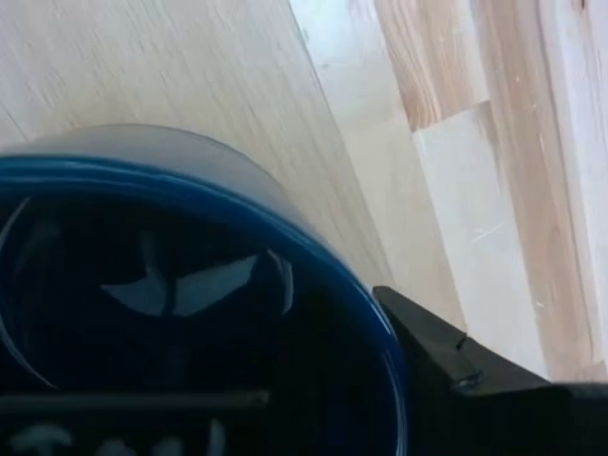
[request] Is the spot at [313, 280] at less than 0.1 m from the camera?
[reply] yes
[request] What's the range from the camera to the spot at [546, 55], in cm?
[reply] 20.0 cm
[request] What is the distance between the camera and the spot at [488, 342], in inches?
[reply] 9.5 in
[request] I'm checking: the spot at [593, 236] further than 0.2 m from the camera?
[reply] yes
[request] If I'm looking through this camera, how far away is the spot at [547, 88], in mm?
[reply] 205 mm
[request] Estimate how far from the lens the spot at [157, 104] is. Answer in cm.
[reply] 16.8 cm
